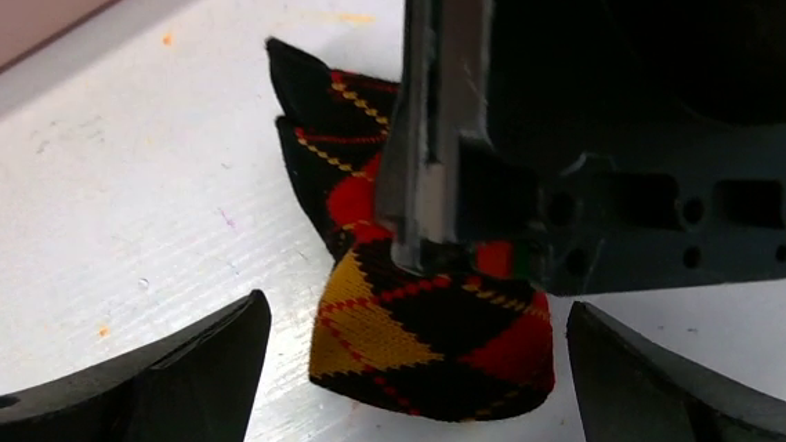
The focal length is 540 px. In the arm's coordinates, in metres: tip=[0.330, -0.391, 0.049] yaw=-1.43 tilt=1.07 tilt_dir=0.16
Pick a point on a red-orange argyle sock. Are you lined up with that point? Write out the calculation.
Red-orange argyle sock: pixel (439, 347)
Going straight down, the gripper lands at: (418, 310)
Offset right in the picture ~ 0.008 m
Offset up in the picture ~ -0.010 m
Picture right, in the arm's axes = (cos(yaw), sin(yaw)) = (cos(-1.43), sin(-1.43)) = (0.140, -0.990)
Picture up, in the arm's axes = (-sin(yaw), cos(yaw)) = (0.990, 0.140)
Move = offset right * picture right + offset up * picture up = 0.008 * (0.140, -0.990) + (-0.010) * (0.990, 0.140) = (-0.009, -0.009) m
Target = tip + move = (0.330, -0.391) + (-0.009, -0.009) = (0.321, -0.400) m
Length of the move = sqrt((-0.009)**2 + (-0.009)**2) = 0.013 m
Lined up (within 0.02 m)? 0.013 < 0.02, so yes
